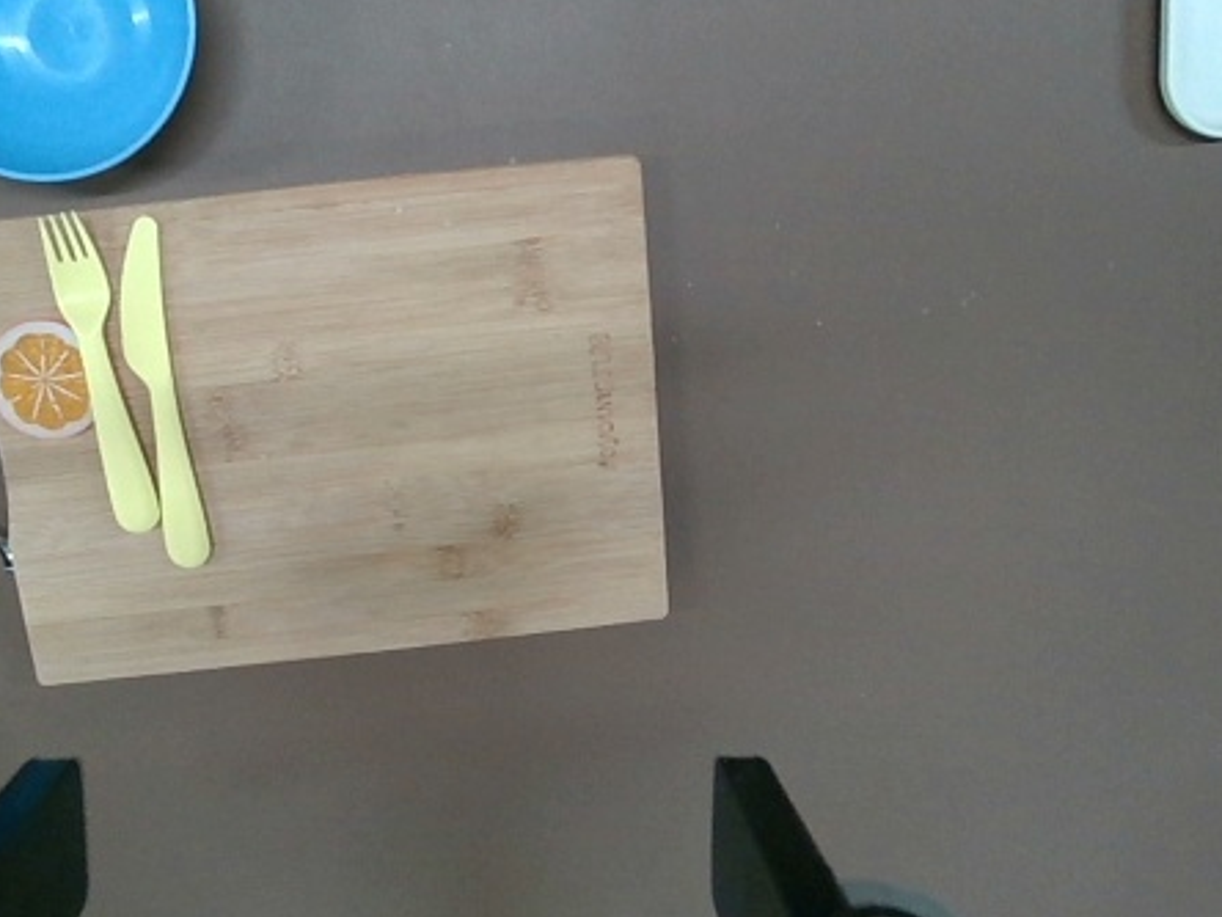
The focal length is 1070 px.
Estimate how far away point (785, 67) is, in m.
0.514
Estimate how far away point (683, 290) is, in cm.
53.4
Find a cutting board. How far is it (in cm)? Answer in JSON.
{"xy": [378, 450], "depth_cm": 52.9}
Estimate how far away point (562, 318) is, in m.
0.519
